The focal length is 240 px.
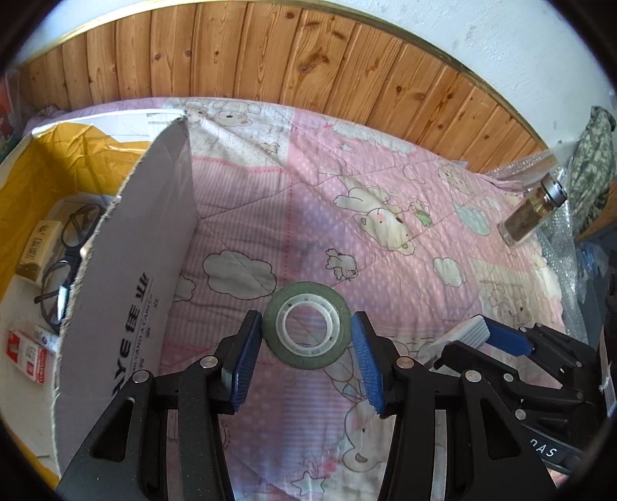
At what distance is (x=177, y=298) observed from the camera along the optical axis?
0.179 m

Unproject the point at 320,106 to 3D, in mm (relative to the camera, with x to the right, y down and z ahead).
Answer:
(30, -289, 399)

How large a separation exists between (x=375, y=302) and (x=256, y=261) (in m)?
0.121

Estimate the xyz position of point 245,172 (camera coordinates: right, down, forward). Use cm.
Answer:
(-7.3, -10.0, 27.1)

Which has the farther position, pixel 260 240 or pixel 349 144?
pixel 349 144

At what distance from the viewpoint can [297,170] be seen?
293mm

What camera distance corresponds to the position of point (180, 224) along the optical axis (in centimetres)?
16.7

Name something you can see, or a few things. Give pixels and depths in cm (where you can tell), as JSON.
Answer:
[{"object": "cardboard box", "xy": [127, 278], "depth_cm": 9.2}, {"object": "red-and-white pack", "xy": [27, 353]}, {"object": "green tape roll", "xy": [306, 326], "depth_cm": 19.7}, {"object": "small brown box", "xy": [39, 246]}, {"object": "metal cap", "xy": [554, 189]}]

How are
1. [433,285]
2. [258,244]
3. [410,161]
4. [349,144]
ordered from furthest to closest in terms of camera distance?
[410,161] > [349,144] > [433,285] > [258,244]

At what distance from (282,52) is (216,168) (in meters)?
0.256

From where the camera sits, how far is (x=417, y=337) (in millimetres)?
214

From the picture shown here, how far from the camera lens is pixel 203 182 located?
25.0cm

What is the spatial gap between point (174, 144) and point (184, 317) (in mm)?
132

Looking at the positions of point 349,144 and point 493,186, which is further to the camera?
point 493,186

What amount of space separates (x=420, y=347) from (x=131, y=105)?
597mm

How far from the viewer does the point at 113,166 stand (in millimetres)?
156

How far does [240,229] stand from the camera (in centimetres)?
22.9

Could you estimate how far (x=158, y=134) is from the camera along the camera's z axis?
0.104 metres
